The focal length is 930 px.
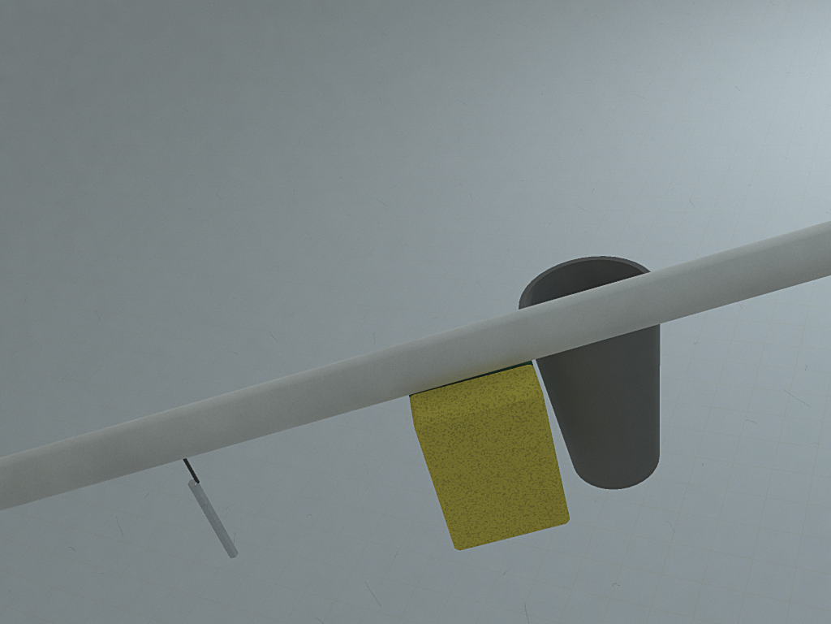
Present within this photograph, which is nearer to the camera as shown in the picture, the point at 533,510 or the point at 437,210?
the point at 533,510

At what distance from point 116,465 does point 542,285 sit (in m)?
0.22

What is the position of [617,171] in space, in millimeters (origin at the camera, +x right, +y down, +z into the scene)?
(274, -191, 1269)

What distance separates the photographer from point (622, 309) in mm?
401

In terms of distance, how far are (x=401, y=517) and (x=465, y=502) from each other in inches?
18.10

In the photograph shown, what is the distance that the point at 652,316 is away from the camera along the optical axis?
1.319 ft

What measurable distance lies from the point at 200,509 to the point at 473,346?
0.63 meters

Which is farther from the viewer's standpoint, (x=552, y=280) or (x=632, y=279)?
(x=552, y=280)

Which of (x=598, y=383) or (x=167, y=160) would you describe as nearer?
(x=598, y=383)

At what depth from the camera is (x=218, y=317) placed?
1.23m

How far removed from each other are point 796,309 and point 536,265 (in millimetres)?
307

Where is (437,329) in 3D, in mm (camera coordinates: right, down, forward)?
(25, 20, 1091)

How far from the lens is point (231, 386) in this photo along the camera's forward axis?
110.2 centimetres

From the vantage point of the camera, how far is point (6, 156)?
1892mm

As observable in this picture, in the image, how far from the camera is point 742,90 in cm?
135.8

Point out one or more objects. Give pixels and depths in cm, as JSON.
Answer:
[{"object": "cup", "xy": [603, 383], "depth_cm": 43.0}]

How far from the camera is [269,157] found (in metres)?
1.58

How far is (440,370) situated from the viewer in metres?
0.40
